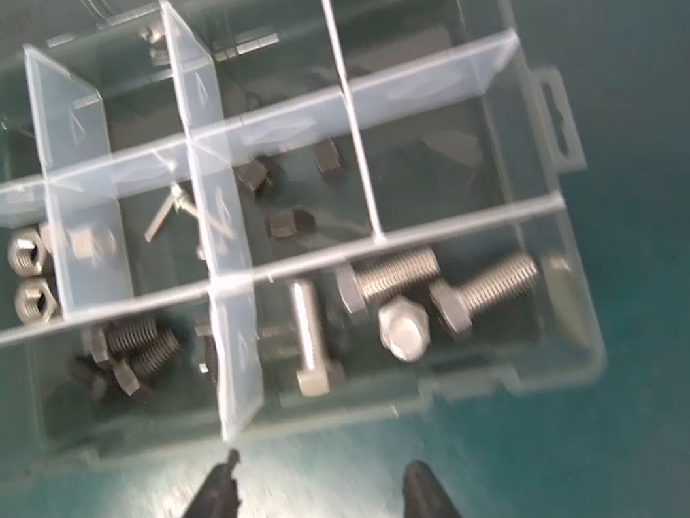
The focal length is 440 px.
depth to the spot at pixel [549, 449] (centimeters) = 22.8
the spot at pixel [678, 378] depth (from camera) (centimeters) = 22.4
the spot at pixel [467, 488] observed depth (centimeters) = 23.0
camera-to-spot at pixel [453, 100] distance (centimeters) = 23.1
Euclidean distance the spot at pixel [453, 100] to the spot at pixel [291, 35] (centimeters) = 9.7
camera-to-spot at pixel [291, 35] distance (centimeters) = 24.5
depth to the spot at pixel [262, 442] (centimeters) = 24.1
